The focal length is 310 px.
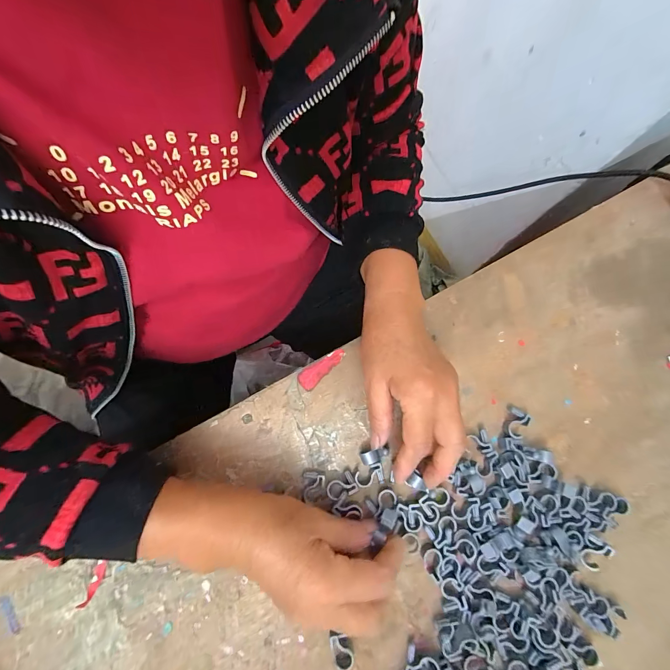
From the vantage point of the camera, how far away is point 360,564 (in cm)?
20.1

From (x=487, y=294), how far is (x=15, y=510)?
379 millimetres

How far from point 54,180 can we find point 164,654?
330 millimetres

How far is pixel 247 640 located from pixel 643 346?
43.9 cm

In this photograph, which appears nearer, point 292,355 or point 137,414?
point 137,414

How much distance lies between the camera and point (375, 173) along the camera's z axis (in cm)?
29.0

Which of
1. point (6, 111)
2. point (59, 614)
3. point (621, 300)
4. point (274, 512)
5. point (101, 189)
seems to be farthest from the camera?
point (621, 300)

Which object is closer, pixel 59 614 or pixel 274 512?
pixel 274 512

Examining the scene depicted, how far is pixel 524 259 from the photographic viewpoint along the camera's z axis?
1.015 ft

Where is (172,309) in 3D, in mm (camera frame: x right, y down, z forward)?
(-150, -23, 286)

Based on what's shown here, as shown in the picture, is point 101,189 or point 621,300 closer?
point 101,189

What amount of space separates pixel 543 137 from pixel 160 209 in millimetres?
611

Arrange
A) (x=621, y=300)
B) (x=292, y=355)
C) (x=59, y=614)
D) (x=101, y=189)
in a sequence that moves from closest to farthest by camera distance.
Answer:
1. (x=101, y=189)
2. (x=59, y=614)
3. (x=621, y=300)
4. (x=292, y=355)

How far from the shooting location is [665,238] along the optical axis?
12.60 inches

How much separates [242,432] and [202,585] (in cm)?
12.2

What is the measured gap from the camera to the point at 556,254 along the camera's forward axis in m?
0.312

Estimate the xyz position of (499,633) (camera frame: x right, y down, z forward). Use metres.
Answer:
(0.130, 0.234, 0.243)

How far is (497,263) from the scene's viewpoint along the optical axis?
30.9 cm

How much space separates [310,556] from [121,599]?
17.9 cm

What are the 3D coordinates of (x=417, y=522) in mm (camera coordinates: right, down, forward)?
(69, 156, 256)

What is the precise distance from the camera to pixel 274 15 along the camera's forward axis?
0.140 meters

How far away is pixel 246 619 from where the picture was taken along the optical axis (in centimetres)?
24.8

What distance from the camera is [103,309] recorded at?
0.766 ft
